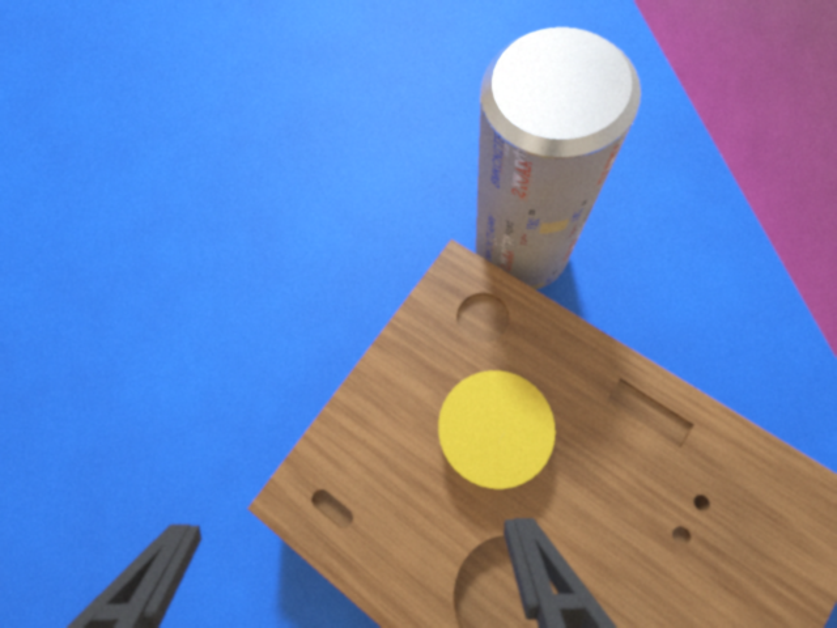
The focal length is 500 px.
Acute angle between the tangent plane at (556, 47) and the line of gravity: 90°
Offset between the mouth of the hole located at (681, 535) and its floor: 0.4 cm
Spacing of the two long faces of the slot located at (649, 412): 1.2 cm
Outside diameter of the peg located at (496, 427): 4.7 cm
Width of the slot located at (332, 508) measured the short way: 0.8 cm
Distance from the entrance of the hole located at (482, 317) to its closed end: 0.4 cm
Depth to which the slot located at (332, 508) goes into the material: 0.6 cm
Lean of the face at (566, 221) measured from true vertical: 0°
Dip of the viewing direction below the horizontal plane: 72°
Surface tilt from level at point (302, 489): 0°
